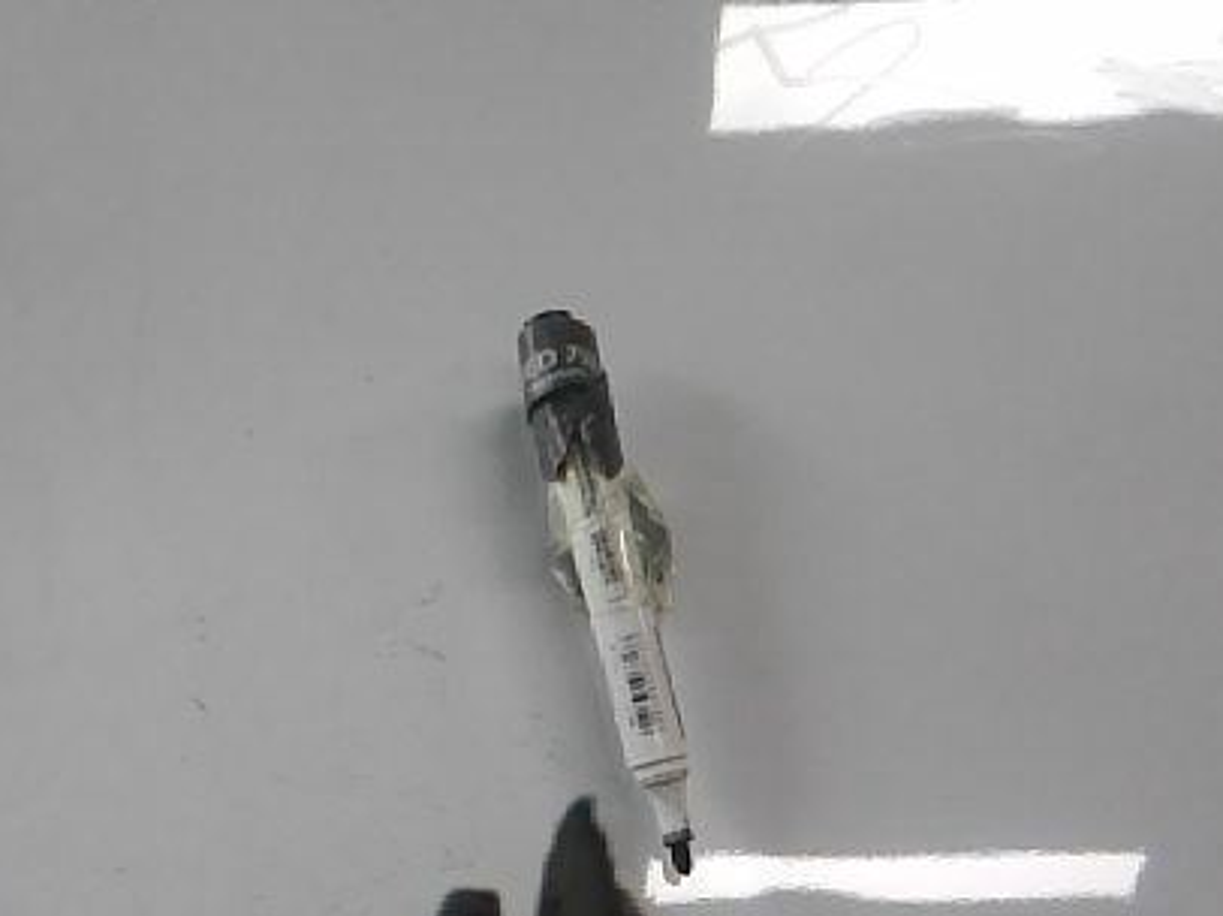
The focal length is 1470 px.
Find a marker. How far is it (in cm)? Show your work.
Location: (606, 519)
Endpoints: (570, 313), (657, 824)
Size in the image = sqrt((657 - 570)^2 + (824 - 313)^2) = 518 px
True size ≈ 12.3 cm
Depth = focal length * true size / size in the image = 1470 * 12.3 / 518 = 34.9 cm
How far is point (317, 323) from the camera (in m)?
0.38
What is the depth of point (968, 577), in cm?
36.9
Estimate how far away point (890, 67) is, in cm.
39.9
